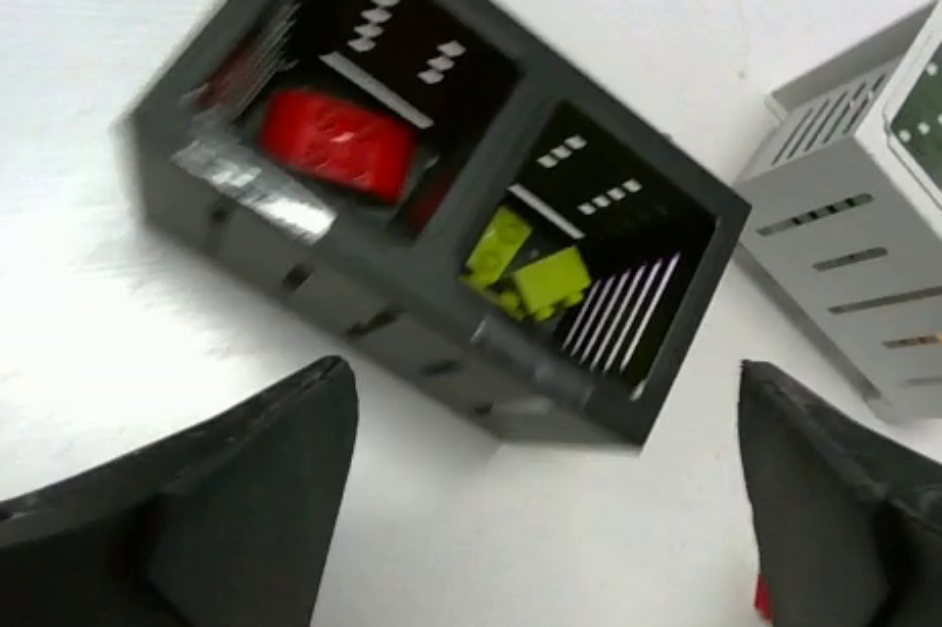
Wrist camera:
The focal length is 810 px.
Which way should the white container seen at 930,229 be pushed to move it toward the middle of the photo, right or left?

Left.

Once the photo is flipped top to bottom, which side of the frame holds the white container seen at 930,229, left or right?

Right.

